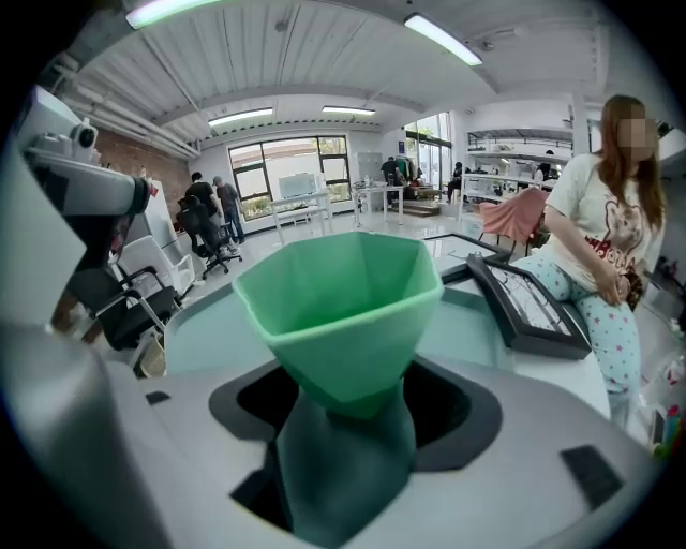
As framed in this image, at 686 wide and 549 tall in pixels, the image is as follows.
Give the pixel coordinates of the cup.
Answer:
[337, 305]

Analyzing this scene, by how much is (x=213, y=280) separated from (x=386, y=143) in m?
5.764

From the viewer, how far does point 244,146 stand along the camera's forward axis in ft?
10.500

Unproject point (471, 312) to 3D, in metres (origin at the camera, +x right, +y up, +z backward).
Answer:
(0.129, -0.041, -0.143)

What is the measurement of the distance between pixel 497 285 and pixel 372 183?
2876mm

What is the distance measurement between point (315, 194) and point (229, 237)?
1.432m

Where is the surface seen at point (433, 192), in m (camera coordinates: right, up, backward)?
(2.644, 2.479, -4.334)

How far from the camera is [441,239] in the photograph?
315mm

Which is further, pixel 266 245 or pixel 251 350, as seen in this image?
pixel 266 245

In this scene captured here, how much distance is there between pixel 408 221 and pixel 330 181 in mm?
2761

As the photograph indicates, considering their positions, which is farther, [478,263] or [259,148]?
[259,148]

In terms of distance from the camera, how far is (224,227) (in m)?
1.976

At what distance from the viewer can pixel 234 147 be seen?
308.4 cm

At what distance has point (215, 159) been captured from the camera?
295.2 centimetres

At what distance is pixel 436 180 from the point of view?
5.190m

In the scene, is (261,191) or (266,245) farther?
(261,191)

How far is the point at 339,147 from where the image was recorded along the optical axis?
409.4cm

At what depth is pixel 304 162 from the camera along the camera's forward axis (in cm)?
400.3
